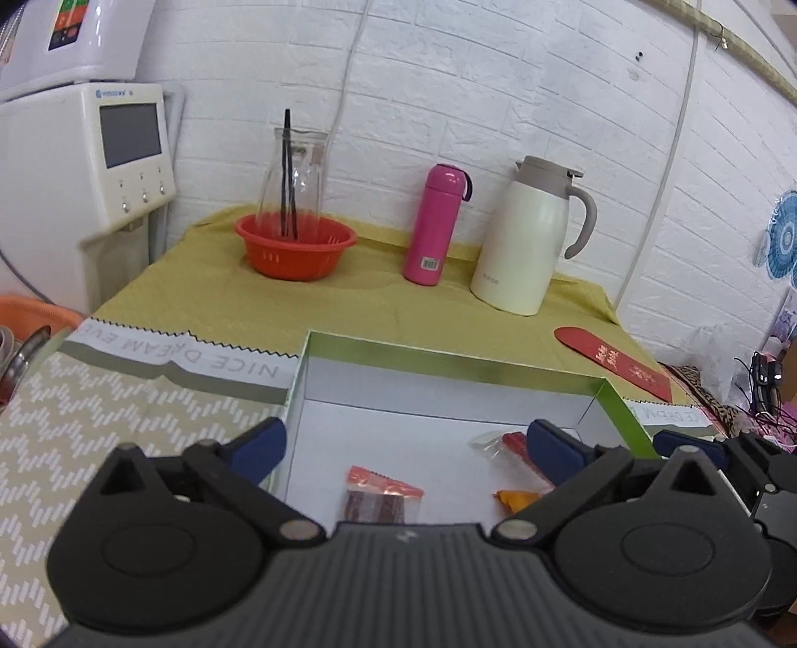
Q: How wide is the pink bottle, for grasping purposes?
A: I'd put it at 0.061 meters.
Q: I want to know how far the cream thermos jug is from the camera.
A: Maybe 0.556 meters.
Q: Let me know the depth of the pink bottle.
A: 0.542 meters.
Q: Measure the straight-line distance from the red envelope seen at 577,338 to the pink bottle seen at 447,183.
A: Roughly 0.327 meters.
